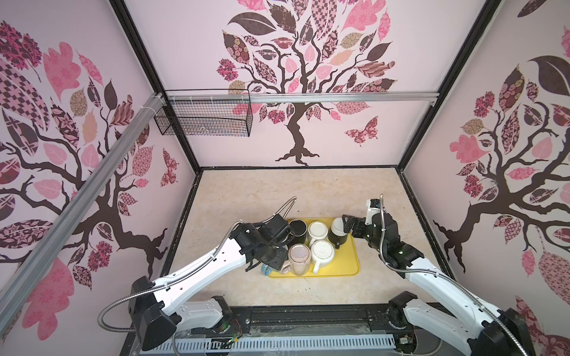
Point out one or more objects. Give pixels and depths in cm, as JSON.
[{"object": "black wire basket", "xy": [183, 111], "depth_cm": 96.6}, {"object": "white slotted cable duct", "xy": [270, 343], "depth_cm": 71.6}]
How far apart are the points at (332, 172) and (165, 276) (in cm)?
97.9
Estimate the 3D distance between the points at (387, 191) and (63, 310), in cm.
126.2
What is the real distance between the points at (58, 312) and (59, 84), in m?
0.555
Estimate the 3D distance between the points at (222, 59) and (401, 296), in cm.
105.9
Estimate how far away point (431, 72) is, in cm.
90.2
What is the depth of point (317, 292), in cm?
82.0
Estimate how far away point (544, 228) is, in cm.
57.6
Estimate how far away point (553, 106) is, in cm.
55.6
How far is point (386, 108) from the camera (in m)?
1.022
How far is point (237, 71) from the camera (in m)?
0.871
